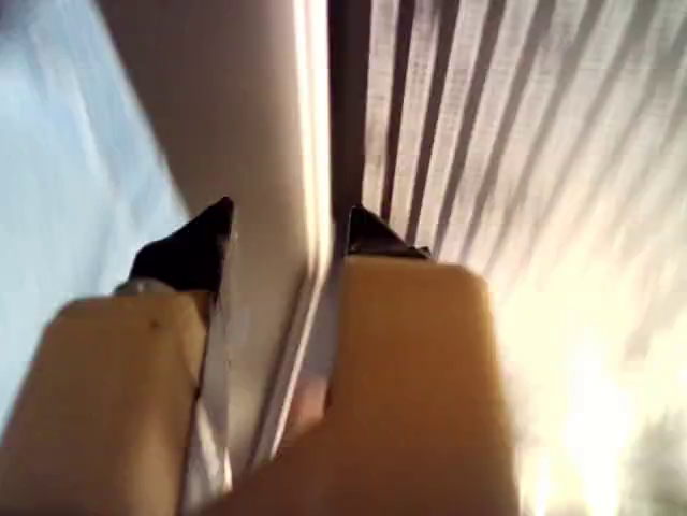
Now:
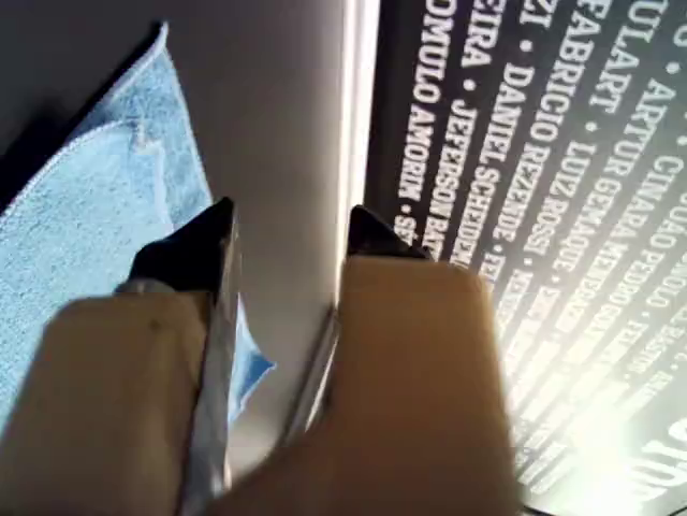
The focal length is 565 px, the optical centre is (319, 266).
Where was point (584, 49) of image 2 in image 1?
out of view
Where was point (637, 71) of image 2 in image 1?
out of view
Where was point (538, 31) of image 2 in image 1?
out of view
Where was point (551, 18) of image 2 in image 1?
out of view
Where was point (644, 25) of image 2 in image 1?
out of view
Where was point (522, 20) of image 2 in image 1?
out of view
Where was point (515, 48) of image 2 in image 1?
out of view
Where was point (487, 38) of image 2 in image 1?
out of view
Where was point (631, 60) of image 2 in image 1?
out of view
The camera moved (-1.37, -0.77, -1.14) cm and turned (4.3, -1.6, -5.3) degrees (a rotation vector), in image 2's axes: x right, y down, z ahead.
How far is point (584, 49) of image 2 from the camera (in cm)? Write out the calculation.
Same point in image 1: out of view, so can't triangulate
Estimated depth ≈ 51.8 cm
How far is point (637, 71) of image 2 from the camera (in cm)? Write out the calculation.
Same point in image 1: out of view, so can't triangulate
Estimated depth ≈ 52.0 cm
